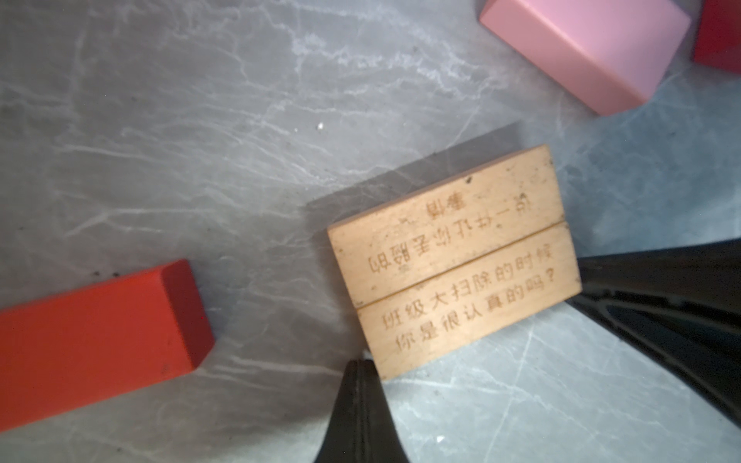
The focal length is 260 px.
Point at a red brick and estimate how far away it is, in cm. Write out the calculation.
Pixel: (96, 341)
Edges: (77, 289), (110, 397)
Size in the image = sqrt((110 - 77)^2 + (397 - 289)^2) = 113 px
Real size: about 3.0 cm
Depth = focal length * real size / size in the image = 260 * 3.0 / 113 = 6.9 cm
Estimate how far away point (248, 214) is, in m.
0.087
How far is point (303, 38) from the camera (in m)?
0.084
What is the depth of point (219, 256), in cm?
8.7
